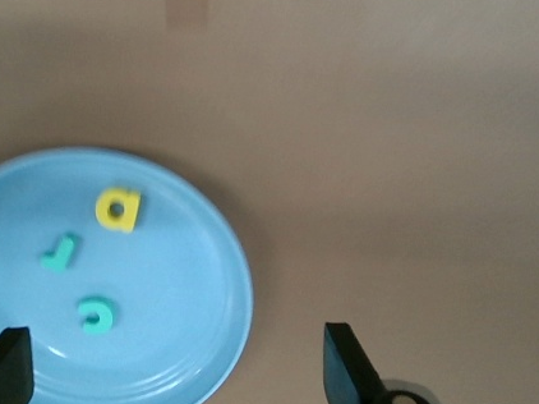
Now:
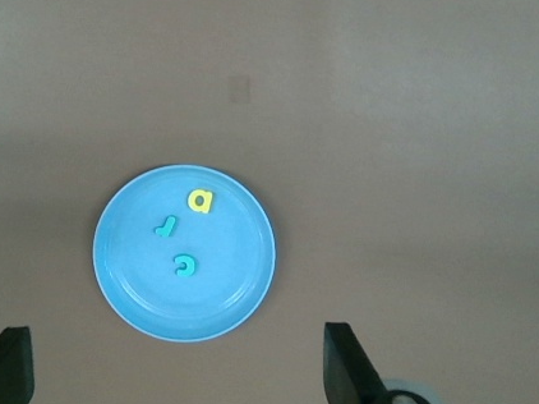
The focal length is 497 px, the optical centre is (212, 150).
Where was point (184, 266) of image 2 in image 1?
[95, 317]
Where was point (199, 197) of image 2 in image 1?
[117, 204]
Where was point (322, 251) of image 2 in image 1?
[333, 289]
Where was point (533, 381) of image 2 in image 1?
out of view
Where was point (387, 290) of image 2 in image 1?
[437, 348]
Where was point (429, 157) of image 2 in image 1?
[535, 133]
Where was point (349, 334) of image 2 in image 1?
on the gripper
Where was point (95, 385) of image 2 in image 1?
out of view
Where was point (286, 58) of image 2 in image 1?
out of view
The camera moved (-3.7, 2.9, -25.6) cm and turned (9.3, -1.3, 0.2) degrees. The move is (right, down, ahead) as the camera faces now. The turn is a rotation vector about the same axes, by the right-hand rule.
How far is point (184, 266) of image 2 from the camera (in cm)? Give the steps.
Match in image 1: (95, 317)
Lens distortion: small
Corrected for the turn = (95, 317) rotated by (-9.3, 1.3, -0.2) degrees = (100, 412)
Disparity in y = 412 − 266 = 146 px
Pixels from centre = 412 − 150 = 262 px
Depth = (focal length × move down − pixels from centre × move ahead) ÷ disparity = (497 × 2.9 − 262 × (-25.6)) ÷ 146 = (1441.3 − (-6707.2)) ÷ 146 = 8148.5 ÷ 146 = 55.8 cm
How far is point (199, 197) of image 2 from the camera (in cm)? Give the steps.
Match in image 1: (117, 204)
Lens distortion: small
Corrected for the turn = (117, 204) rotated by (-9.3, 1.3, -0.2) degrees = (126, 288)
Disparity in y = 288 − 197 = 91 px
Pixels from centre = 288 − 150 = 138 px
Depth = (focal length × move down − pixels from centre × move ahead) ÷ disparity = (497 × 2.9 − 138 × (-25.6)) ÷ 91 = (1441.3 − (-3532.8)) ÷ 91 = 4974.1 ÷ 91 = 54.7 cm
